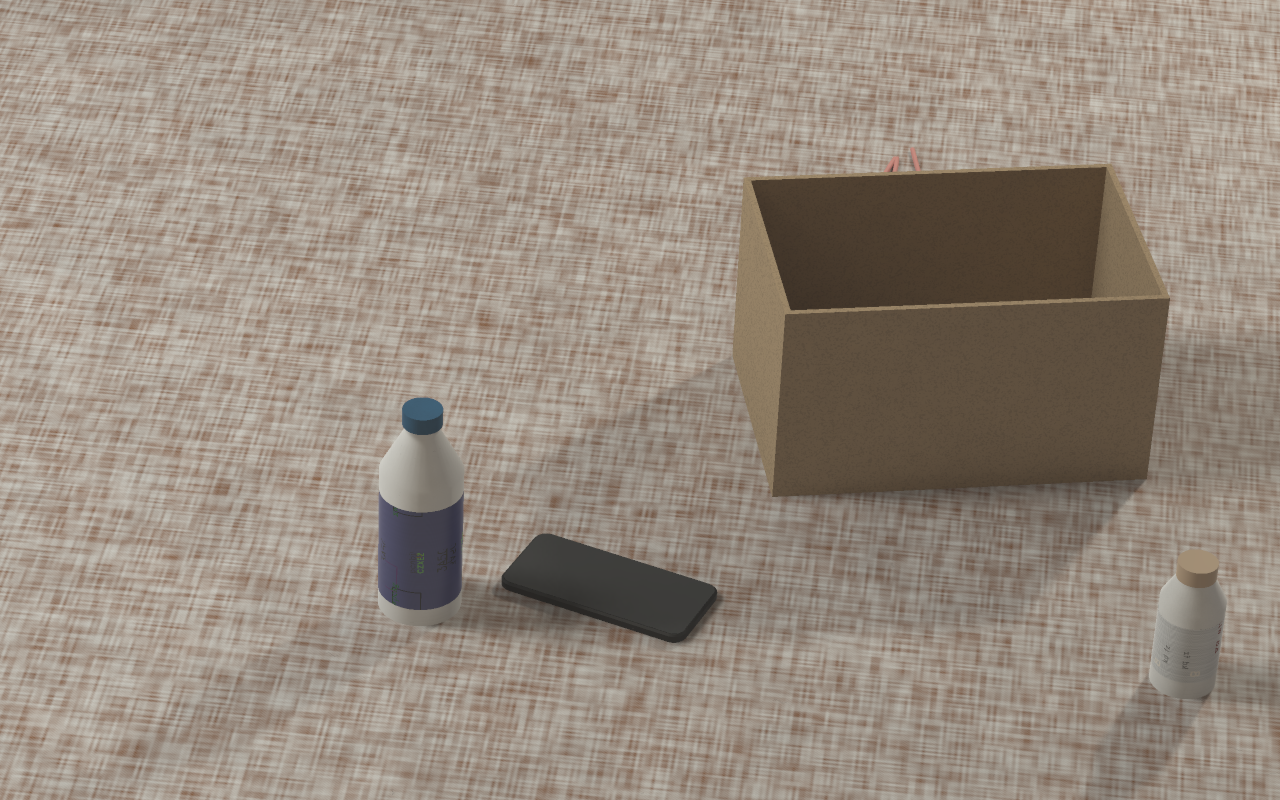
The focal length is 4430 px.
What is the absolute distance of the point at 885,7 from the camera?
13.482ft

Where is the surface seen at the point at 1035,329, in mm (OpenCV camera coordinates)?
(303, -54, 3396)

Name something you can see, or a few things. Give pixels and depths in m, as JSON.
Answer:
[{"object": "phone", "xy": [609, 587], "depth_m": 3.330}]

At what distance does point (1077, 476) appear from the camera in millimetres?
3481

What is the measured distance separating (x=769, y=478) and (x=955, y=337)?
19.1cm

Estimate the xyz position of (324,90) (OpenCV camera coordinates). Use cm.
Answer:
(-28.1, -27.6, 394.1)

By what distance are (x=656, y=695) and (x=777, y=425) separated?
0.280m

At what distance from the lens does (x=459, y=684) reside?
323.8cm

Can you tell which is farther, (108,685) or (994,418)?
(994,418)

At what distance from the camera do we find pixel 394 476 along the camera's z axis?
3.231 m

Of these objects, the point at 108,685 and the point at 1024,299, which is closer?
the point at 108,685

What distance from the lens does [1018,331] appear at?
339.4cm

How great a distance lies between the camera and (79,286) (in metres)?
3.659

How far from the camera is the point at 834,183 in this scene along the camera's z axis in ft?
11.574

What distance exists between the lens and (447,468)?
323.2 cm

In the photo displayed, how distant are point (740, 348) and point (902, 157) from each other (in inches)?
15.29

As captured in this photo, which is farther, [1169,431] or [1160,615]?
[1169,431]

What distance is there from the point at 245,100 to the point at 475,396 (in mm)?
504
